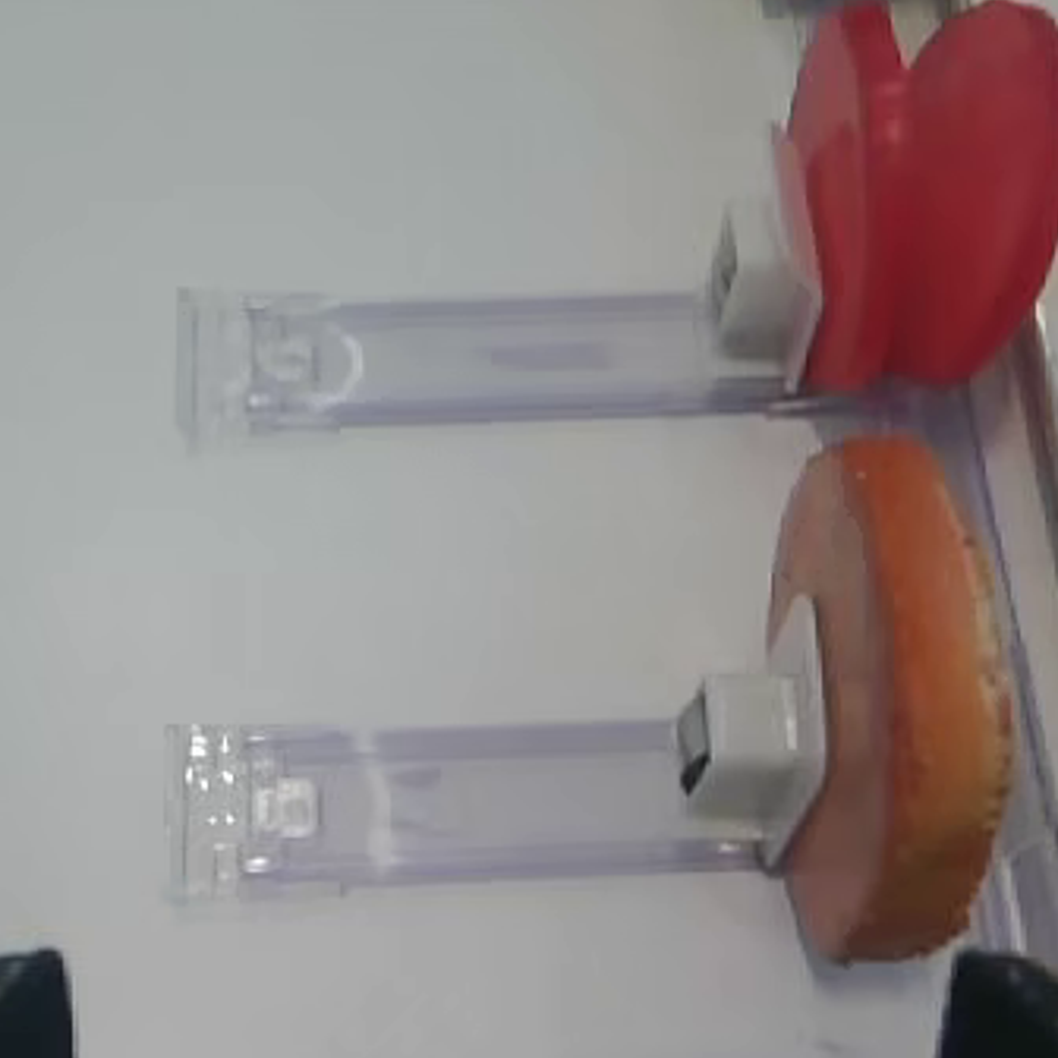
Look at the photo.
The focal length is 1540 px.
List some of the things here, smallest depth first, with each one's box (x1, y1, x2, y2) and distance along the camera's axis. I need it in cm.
brown round toy food: [771, 435, 1014, 960]; 24.6 cm
red toy food piece: [787, 0, 907, 390]; 31.5 cm
clear plastic rail: [167, 721, 759, 901]; 32.4 cm
clear plastic rail: [176, 290, 787, 444]; 37.2 cm

